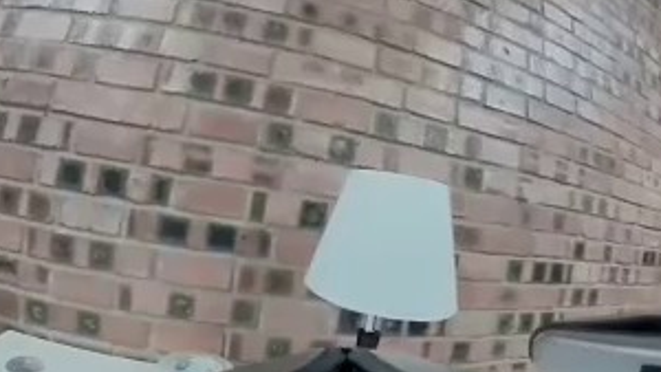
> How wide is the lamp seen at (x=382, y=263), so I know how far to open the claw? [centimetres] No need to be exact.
Maybe 18 cm.
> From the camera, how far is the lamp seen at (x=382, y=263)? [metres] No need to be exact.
0.37 m, roughly.
